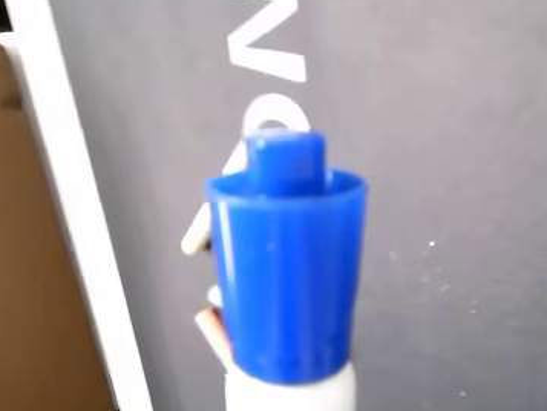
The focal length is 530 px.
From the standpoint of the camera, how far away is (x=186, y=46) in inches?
8.87

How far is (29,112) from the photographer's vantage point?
0.491 m

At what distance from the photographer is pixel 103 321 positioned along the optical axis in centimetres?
42.6

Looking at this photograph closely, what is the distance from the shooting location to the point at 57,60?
0.343m

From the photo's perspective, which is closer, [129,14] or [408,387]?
[408,387]

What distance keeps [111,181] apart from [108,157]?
0.015 metres

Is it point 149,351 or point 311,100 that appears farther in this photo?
point 149,351

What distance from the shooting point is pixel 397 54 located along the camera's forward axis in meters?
0.144

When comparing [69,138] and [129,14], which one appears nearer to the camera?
[129,14]

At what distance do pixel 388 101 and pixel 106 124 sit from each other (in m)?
0.205

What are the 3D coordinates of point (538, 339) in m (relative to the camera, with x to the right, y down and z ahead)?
(0.067, 0.034, 0.128)

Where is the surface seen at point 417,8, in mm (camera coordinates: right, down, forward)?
(36, -49, 136)

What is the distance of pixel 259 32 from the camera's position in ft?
0.612

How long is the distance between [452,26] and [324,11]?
0.146 feet

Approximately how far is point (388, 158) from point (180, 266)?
162 millimetres

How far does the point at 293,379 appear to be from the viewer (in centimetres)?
7.0

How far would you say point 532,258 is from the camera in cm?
12.5

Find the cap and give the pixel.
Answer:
(285, 275)
